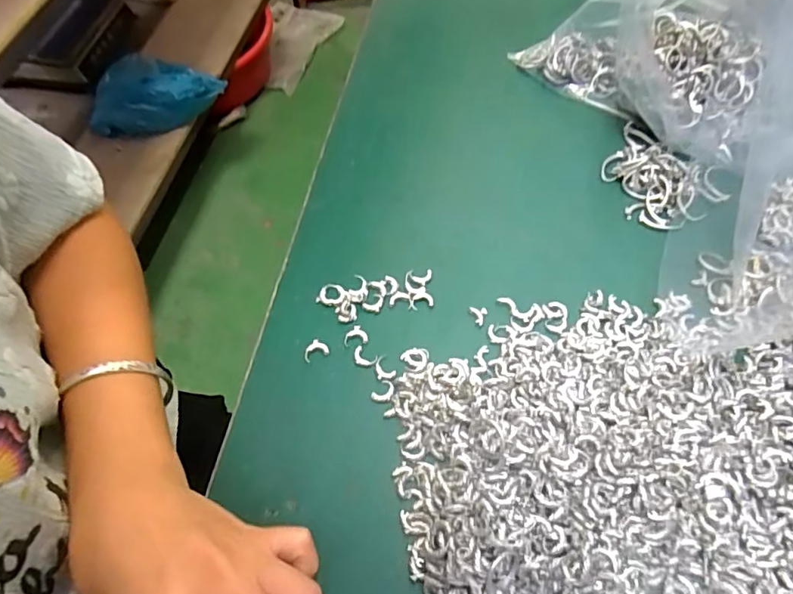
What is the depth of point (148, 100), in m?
1.107
